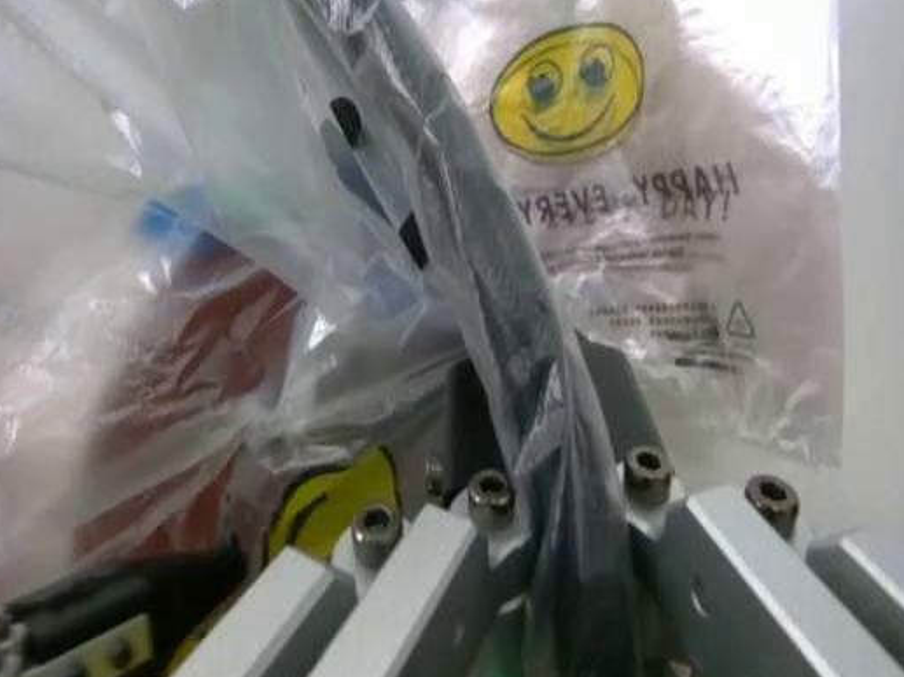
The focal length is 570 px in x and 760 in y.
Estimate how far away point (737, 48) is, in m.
0.30
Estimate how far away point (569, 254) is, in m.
0.40
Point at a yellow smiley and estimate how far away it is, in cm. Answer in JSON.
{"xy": [567, 93], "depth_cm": 38.1}
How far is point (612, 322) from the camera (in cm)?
38.9
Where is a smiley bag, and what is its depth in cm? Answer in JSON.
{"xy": [637, 58], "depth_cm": 34.7}
